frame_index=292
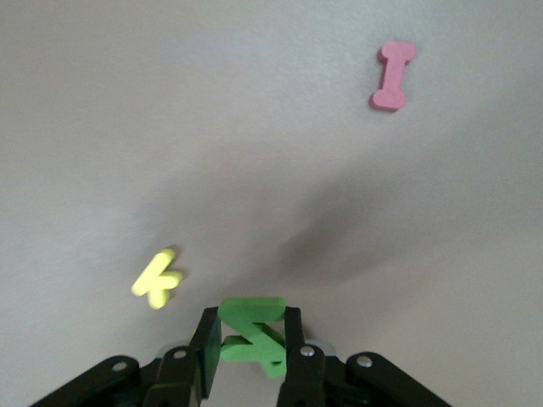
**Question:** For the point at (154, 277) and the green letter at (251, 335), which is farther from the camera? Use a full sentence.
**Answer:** When the point at (154, 277) and the green letter at (251, 335) are compared by camera distance, the farther is the point at (154, 277).

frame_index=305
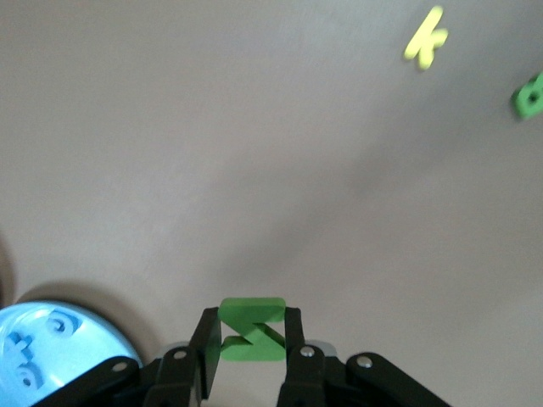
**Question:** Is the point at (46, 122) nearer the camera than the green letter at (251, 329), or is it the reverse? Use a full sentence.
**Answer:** Between the point at (46, 122) and the green letter at (251, 329), the one more in the foreground is the green letter at (251, 329).

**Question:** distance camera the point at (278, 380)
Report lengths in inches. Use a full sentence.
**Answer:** In camera coordinates, the point at (278, 380) has a depth of 13.7 in.

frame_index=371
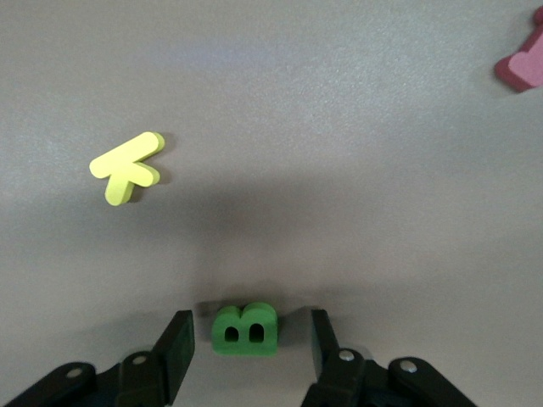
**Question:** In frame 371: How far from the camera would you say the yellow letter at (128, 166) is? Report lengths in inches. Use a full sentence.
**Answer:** The depth of the yellow letter at (128, 166) is 5.5 in.

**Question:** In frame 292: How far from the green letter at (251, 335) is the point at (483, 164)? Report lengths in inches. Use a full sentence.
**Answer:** distance from the point at (483, 164) to the green letter at (251, 335) is roughly 6.0 in

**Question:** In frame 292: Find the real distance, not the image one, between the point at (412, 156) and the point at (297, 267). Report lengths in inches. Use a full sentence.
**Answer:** From the point at (412, 156) to the point at (297, 267) it is 3.6 in.

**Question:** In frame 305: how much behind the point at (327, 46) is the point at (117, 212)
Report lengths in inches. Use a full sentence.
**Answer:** Compared with the point at (327, 46), the point at (117, 212) is farther from the lens by 2.4 in.

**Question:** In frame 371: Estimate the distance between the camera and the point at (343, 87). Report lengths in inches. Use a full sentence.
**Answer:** Relative to the camera, the point at (343, 87) sits at a depth of 5.4 in.

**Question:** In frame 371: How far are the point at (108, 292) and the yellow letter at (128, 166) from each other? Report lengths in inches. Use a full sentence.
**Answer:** The yellow letter at (128, 166) lies at a distance from the point at (108, 292) of about 2.6 in.

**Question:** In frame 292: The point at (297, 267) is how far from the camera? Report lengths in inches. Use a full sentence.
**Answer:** Measured from the camera, the point at (297, 267) is 7.8 in away.

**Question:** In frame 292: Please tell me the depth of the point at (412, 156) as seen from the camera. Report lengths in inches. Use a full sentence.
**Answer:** The camera is separated from the point at (412, 156) by 7.0 in.

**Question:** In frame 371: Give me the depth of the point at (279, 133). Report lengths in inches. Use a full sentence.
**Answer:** The distance between the camera and the point at (279, 133) comes out to 5.6 in.

